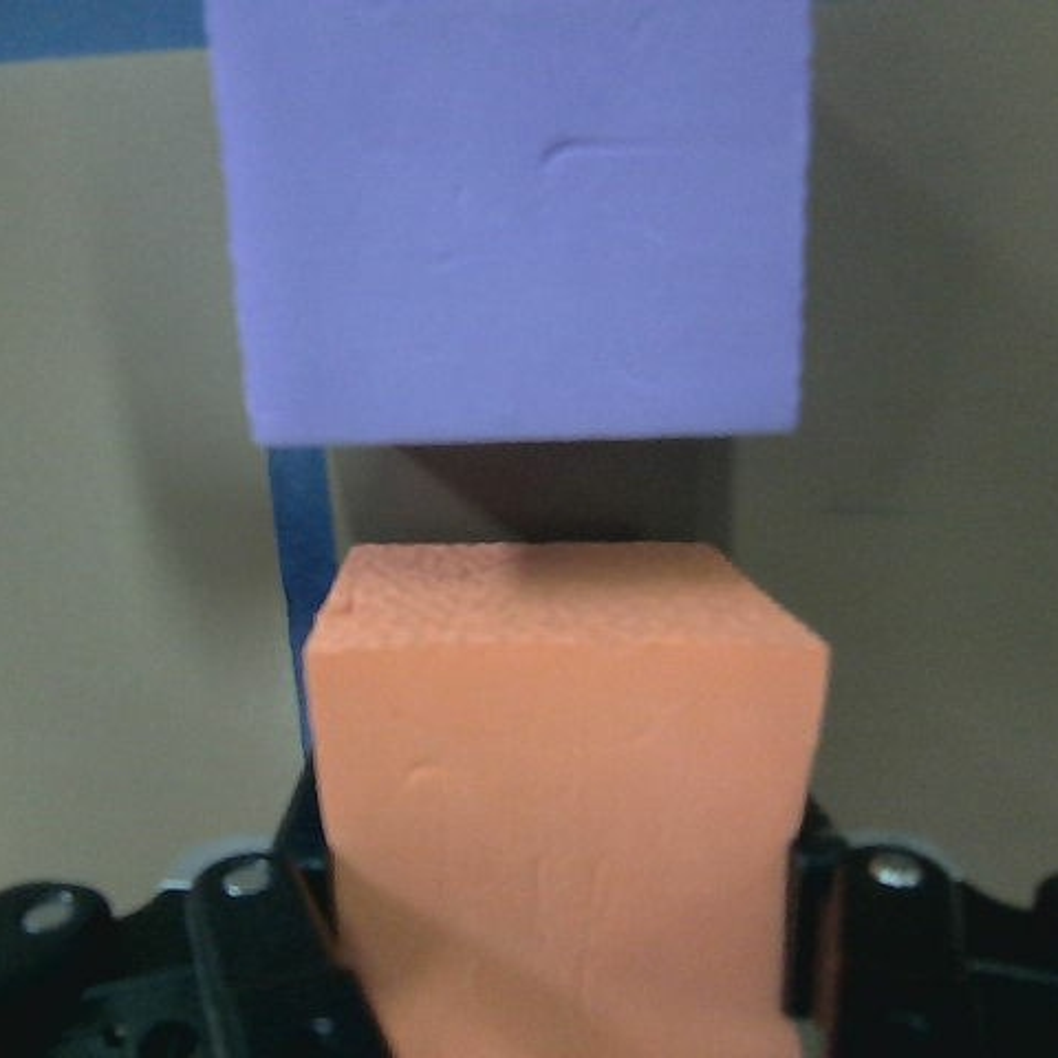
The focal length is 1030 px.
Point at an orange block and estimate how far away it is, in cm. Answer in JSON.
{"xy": [560, 770], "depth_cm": 12.0}
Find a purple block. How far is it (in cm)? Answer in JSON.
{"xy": [505, 223], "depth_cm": 10.6}
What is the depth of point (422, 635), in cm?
12.0
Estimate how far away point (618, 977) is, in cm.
12.5
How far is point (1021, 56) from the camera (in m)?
0.159
